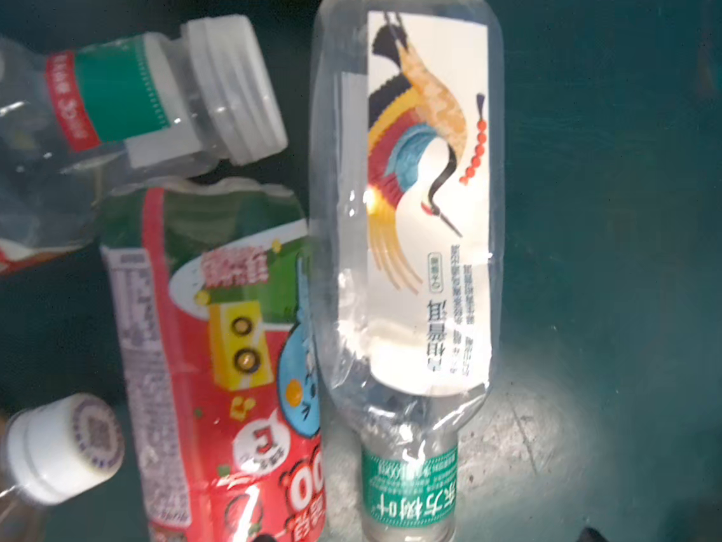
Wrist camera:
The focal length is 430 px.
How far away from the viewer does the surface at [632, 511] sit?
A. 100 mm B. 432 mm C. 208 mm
C. 208 mm
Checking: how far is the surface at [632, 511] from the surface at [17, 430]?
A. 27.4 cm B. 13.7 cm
A. 27.4 cm
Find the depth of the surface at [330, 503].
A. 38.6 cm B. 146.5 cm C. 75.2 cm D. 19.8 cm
D. 19.8 cm
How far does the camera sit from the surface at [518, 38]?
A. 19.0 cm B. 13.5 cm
A. 19.0 cm
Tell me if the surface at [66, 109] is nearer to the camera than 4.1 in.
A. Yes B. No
B. No
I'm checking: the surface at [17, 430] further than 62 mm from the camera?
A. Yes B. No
A. Yes
